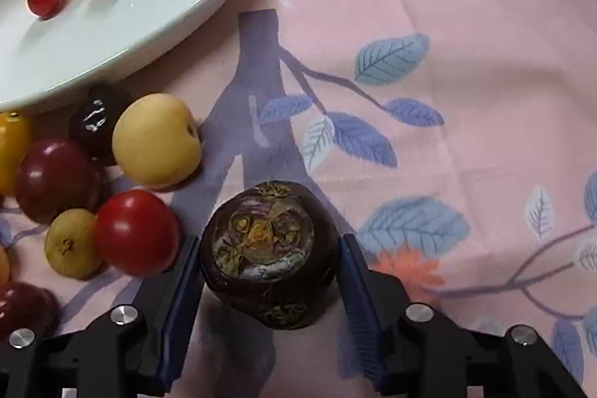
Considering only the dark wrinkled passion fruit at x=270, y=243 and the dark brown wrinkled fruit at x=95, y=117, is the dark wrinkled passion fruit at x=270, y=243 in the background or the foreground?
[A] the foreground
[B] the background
[A] the foreground

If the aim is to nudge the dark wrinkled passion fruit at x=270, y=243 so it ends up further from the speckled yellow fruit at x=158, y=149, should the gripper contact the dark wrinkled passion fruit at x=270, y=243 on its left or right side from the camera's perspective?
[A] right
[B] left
[B] left

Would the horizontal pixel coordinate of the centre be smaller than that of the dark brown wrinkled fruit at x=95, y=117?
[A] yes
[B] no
[B] no

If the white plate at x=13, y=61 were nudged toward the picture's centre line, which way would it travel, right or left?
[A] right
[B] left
[A] right

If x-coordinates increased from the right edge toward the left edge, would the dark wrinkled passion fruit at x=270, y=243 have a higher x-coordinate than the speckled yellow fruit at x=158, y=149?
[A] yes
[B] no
[B] no

